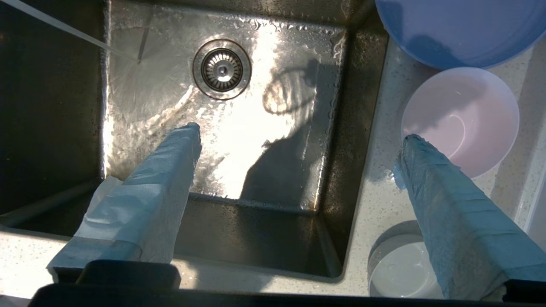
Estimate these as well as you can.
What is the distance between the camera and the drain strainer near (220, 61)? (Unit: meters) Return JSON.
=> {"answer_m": 0.551}
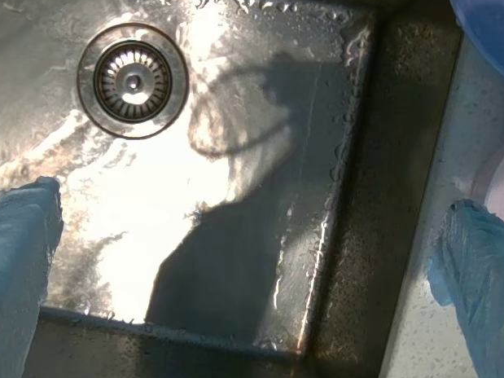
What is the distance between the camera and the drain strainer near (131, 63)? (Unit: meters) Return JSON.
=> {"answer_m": 0.556}
